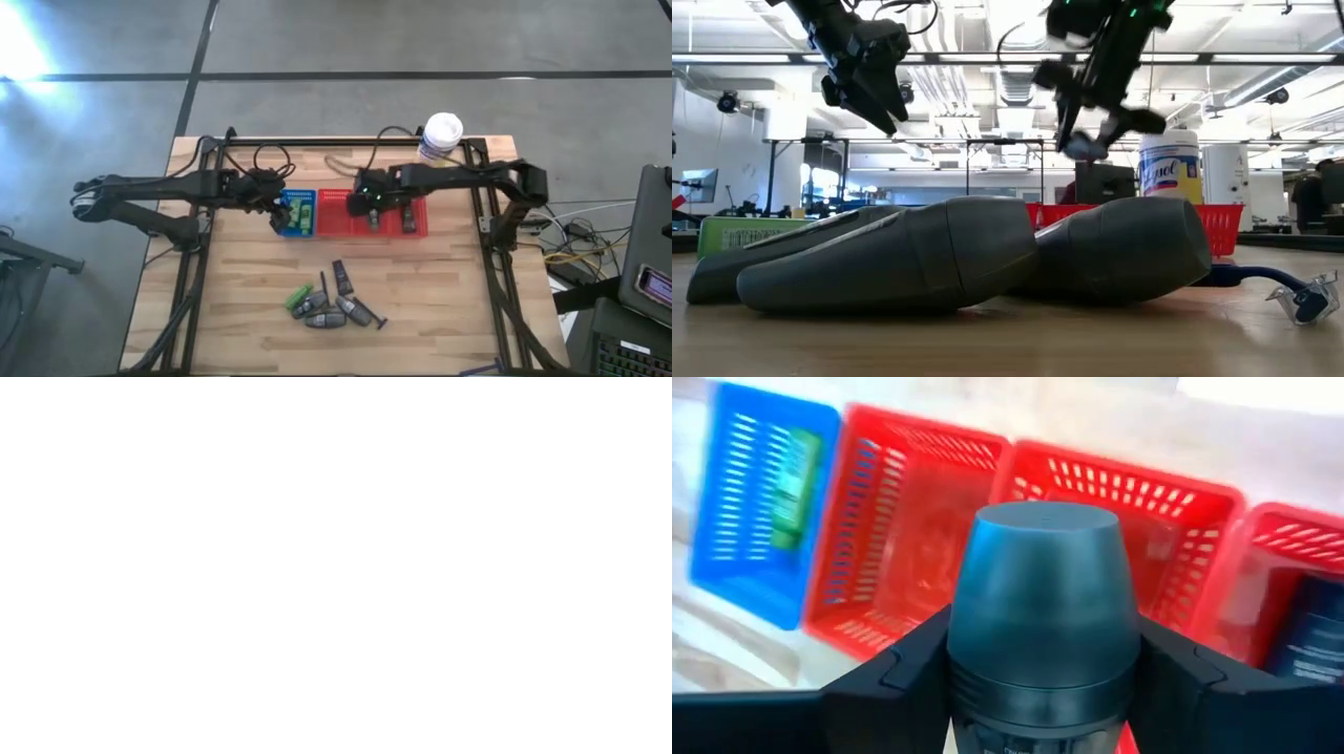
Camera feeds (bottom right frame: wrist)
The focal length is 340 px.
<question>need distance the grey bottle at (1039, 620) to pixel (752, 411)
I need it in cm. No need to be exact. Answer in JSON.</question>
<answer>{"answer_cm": 30}</answer>
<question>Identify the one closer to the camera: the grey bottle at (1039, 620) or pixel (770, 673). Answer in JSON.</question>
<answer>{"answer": "grey bottle at (1039, 620)"}</answer>
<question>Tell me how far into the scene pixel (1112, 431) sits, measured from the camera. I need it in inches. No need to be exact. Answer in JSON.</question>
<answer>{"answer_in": 8}</answer>
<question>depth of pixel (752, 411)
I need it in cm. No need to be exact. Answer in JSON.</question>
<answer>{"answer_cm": 25}</answer>
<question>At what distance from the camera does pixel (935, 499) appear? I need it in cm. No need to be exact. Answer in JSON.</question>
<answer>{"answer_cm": 25}</answer>
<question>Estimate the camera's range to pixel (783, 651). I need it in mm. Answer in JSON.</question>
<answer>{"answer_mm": 312}</answer>
